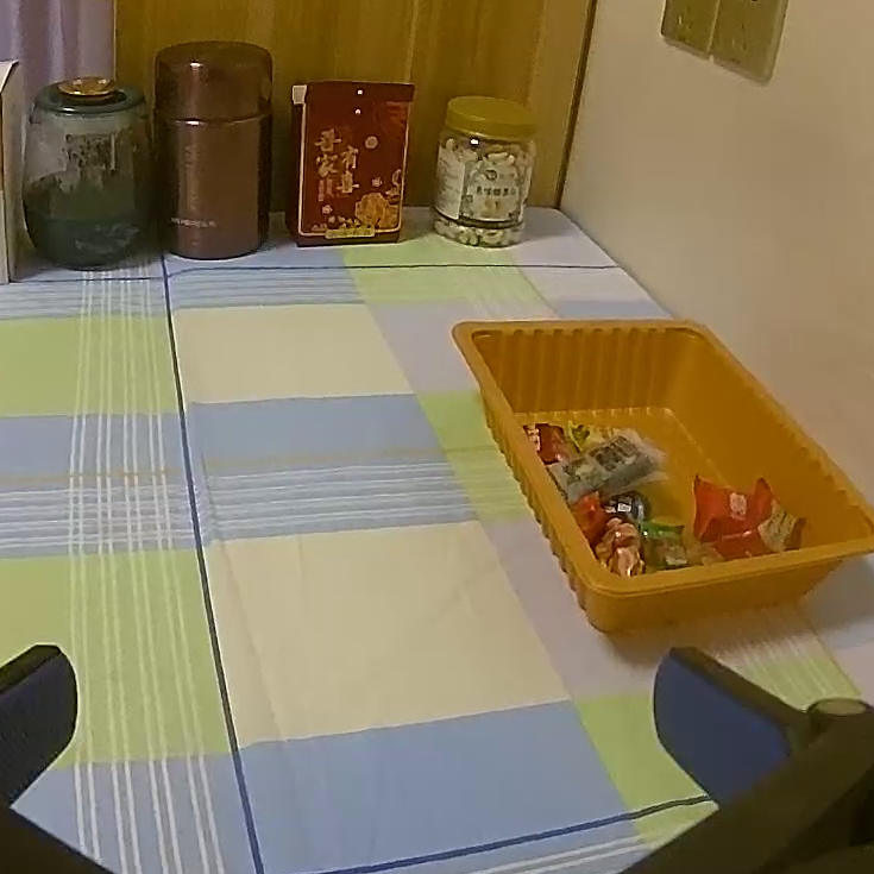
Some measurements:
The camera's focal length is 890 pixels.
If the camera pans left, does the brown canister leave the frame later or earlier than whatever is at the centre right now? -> Later.
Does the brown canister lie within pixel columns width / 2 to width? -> No.
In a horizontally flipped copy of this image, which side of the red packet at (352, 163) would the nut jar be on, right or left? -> Left.
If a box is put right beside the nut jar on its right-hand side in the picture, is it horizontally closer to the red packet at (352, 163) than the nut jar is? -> No.
